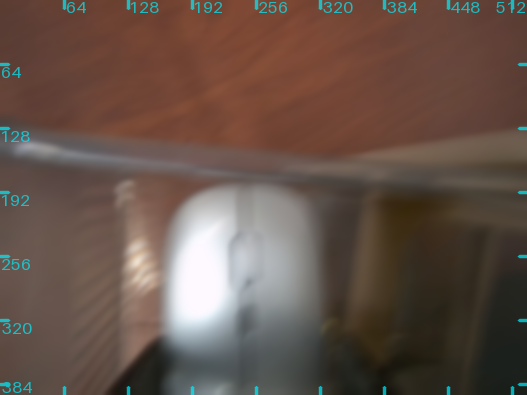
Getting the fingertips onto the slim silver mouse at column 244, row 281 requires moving zero inches left, one inch up and zero inches forward.
